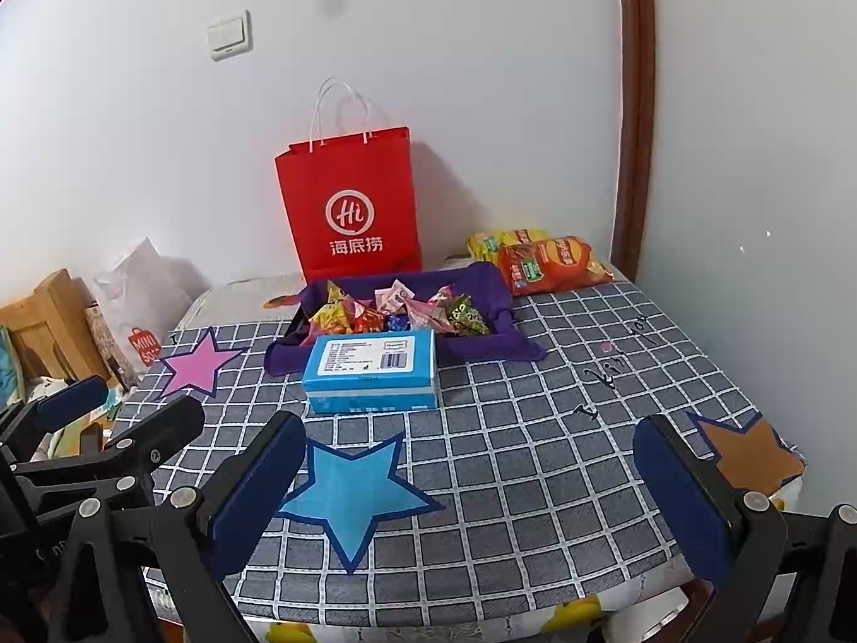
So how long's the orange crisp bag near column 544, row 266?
172 mm
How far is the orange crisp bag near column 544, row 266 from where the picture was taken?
655 mm
